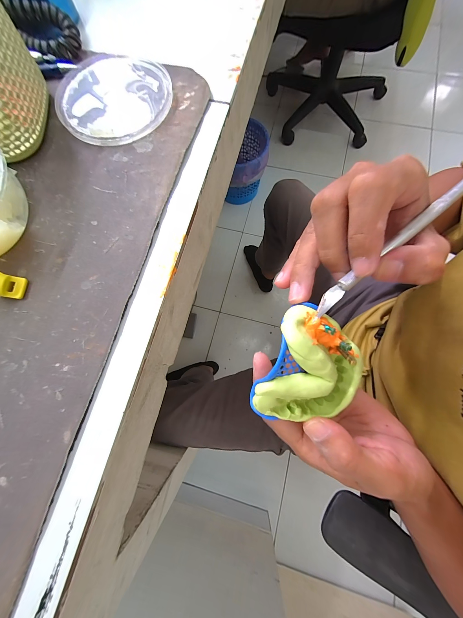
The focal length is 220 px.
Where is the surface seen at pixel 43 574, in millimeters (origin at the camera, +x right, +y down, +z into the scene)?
(-107, 151, 126)

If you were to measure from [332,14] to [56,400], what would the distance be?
131.2 centimetres

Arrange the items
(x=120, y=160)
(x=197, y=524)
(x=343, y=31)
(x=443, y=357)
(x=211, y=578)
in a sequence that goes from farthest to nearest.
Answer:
(x=343, y=31) → (x=197, y=524) → (x=211, y=578) → (x=443, y=357) → (x=120, y=160)

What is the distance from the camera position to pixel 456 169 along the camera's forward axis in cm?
27.6

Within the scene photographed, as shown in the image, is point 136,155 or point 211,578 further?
point 211,578

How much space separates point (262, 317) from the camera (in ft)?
3.14

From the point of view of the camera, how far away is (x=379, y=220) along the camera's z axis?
4.28 inches

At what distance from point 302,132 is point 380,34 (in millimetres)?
419

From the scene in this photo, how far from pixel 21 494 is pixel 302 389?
0.18 metres

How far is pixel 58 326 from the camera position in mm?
159

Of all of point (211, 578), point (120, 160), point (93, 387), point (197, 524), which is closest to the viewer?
point (93, 387)

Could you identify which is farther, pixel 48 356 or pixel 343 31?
pixel 343 31

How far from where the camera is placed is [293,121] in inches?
43.62

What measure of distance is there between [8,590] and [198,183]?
285mm

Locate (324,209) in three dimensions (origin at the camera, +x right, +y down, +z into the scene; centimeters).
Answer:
(5.1, -5.4, 12.2)

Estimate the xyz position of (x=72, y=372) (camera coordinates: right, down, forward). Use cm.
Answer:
(-10.8, 4.3, 15.1)

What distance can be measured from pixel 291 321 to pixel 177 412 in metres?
0.37

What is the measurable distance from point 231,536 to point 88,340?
0.78 m

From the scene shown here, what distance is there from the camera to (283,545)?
0.80 m

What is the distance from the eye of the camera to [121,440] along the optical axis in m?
0.15

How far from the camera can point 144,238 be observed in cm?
17.3

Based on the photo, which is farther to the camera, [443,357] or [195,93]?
[443,357]

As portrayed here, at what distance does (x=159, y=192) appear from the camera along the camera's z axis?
0.18 metres
